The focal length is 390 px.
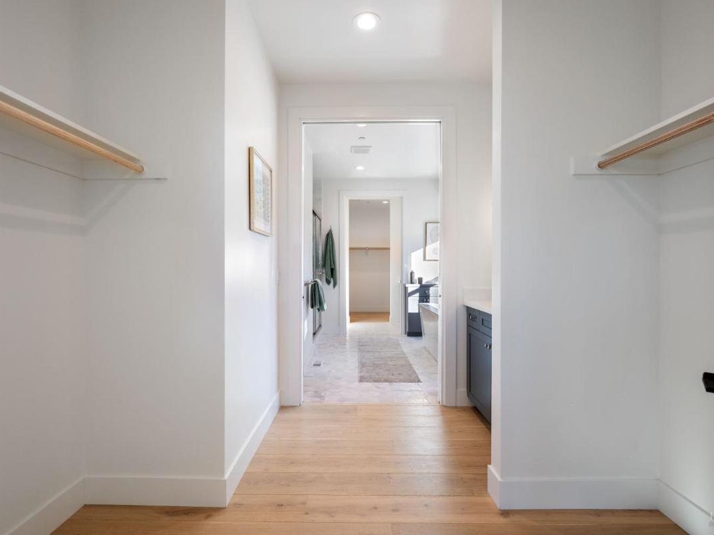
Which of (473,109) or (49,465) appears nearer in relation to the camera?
(49,465)

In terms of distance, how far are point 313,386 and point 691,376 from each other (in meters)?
2.68

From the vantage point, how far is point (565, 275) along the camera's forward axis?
1.79m

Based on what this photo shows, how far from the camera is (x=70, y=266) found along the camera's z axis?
65.3 inches

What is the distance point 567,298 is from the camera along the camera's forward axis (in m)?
1.79

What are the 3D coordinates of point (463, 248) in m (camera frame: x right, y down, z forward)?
(0.83, -0.15, 3.06)

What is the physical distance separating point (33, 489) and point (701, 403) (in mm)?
2625

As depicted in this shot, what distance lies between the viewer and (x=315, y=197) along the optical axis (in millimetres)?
5777

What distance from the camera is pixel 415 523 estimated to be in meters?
1.66

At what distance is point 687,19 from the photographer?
1651 mm

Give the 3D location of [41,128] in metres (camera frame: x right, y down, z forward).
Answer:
(-0.99, -0.43, 1.21)

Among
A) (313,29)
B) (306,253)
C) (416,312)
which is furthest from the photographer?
(416,312)

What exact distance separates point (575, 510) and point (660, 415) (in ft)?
1.87

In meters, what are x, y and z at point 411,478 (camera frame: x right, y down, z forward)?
(0.28, 1.08, 2.01)

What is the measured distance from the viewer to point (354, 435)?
252 cm

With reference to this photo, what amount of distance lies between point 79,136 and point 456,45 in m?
2.22

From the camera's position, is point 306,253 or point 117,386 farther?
point 306,253

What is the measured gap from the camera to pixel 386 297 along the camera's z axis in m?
9.80

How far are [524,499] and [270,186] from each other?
7.47 ft

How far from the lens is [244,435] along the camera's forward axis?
6.82ft

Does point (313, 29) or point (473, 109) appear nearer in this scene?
point (313, 29)

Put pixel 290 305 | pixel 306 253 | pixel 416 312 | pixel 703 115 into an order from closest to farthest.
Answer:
pixel 703 115 < pixel 290 305 < pixel 306 253 < pixel 416 312

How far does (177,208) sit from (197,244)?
0.19 metres
